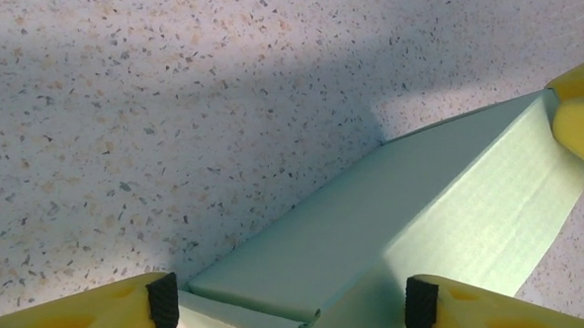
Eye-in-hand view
How far is the fingertip position from the paper box at x=433, y=213?
A. 3 cm B. 5 cm
Answer:
B.
